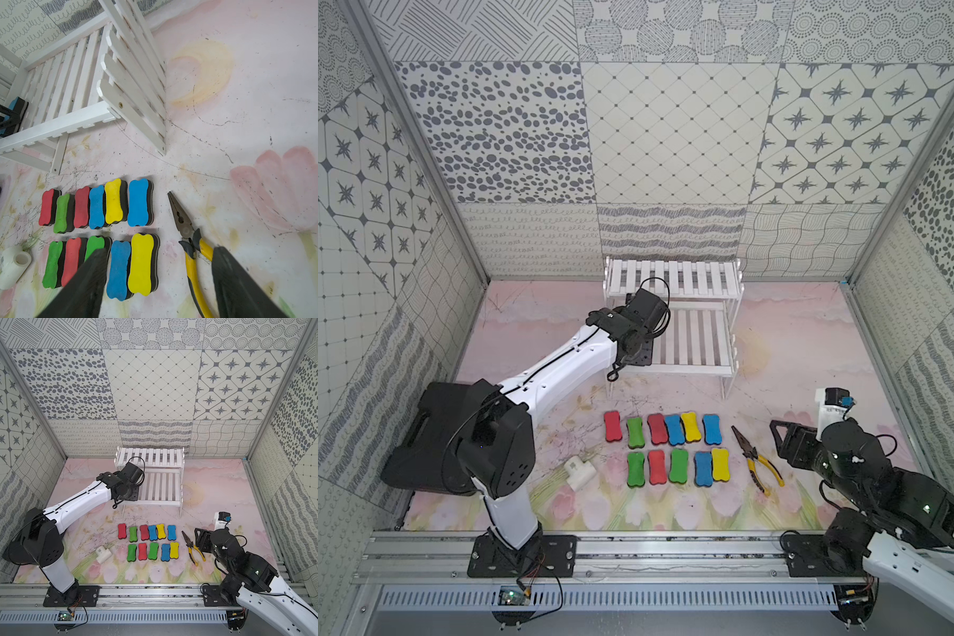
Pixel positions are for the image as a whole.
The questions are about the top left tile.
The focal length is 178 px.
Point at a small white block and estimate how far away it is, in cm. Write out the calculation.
Pixel: (14, 263)
Endpoints: (1, 261), (21, 275)
Apparent size = sqrt((21 - 1)**2 + (275 - 261)**2) = 24 px
Physical size ~ 4.8 cm
Depth = focal length * physical size / apparent size = 178 * 4.8 / 24 = 35.6 cm
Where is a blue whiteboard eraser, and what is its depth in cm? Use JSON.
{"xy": [15, 106], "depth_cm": 31.3}
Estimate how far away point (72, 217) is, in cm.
36.0
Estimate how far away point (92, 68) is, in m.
0.281
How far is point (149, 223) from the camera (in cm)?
27.7
